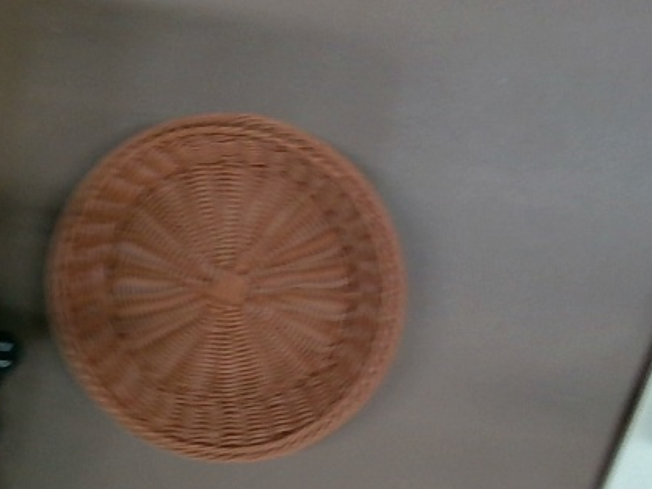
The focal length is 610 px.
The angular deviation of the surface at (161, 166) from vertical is 38 deg.
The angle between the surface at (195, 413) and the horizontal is 51 deg.
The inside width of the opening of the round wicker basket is 10.8 inches.
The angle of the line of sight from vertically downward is 8 deg.
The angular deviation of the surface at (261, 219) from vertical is 89 deg.
